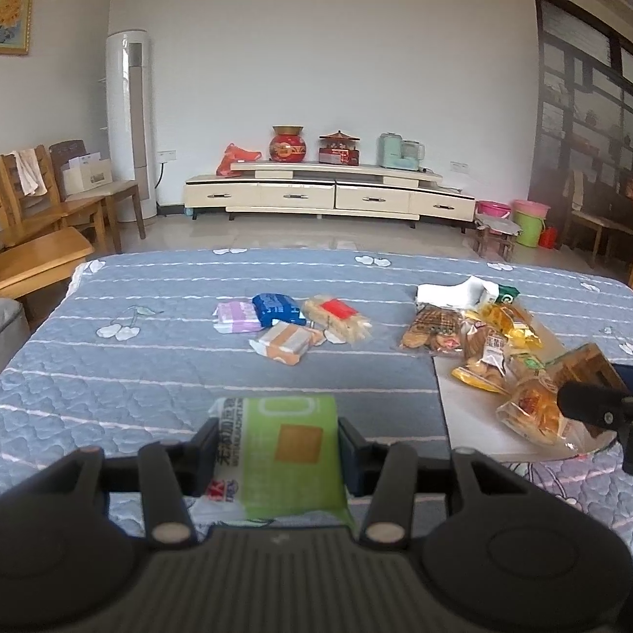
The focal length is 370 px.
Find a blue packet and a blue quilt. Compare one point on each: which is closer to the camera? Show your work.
Blue packet: at (271, 306), depth: about 43.5 cm
Blue quilt: at (128, 365), depth: about 37.9 cm
Comparison: 37.9 < 43.5
Answer: blue quilt
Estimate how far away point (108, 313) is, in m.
0.476
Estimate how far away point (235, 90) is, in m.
2.177
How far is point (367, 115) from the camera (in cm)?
223.2
